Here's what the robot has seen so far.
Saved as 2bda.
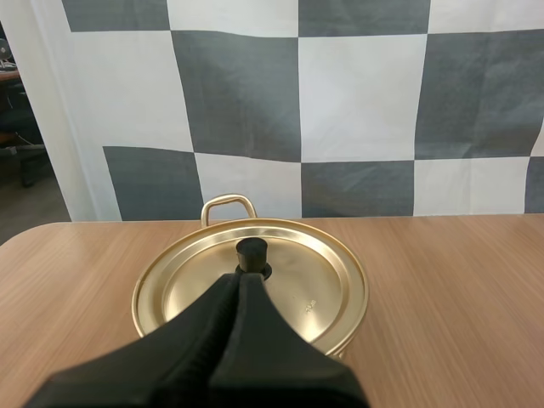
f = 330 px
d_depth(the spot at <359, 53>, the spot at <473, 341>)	13.6 centimetres
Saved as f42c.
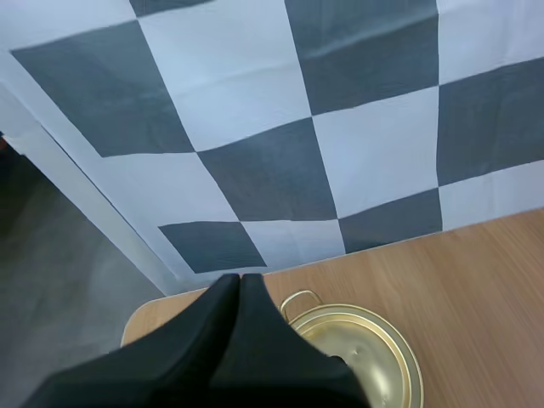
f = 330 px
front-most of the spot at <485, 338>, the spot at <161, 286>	The spot at <485, 338>
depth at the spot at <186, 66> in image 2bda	42.2 centimetres
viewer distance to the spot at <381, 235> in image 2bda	42.4 centimetres
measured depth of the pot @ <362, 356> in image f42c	38.2 centimetres
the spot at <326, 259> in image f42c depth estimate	54.4 centimetres
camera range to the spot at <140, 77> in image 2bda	44.1 centimetres
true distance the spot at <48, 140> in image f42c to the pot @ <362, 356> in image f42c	48.5 centimetres
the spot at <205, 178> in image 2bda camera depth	49.5 centimetres
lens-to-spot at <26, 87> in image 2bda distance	44.6 centimetres
